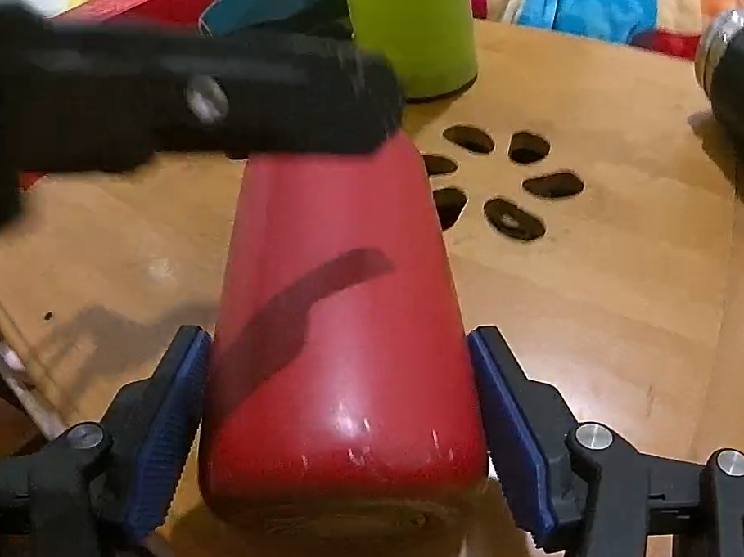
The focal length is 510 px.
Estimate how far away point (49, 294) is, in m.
0.21
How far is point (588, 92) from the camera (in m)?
0.24
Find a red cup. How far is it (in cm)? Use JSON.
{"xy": [342, 420], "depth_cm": 7.8}
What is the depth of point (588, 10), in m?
0.42
